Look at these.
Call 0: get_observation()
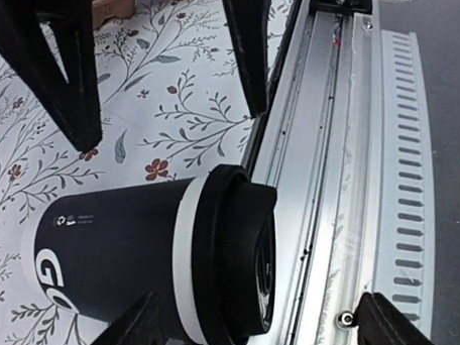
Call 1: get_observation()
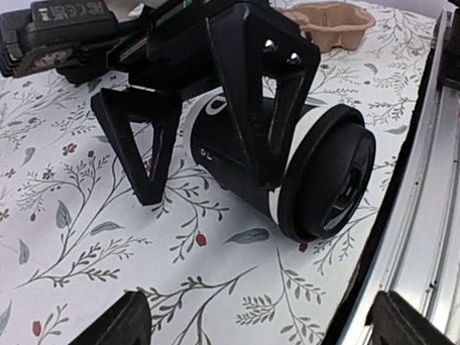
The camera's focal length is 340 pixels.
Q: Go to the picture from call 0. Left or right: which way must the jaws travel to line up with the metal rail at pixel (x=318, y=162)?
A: Right
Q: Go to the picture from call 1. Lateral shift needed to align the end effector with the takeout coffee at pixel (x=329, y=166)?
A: Right: 3.6 cm
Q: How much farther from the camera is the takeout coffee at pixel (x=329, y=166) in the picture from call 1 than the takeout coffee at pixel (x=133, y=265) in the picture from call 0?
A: 5.7 cm
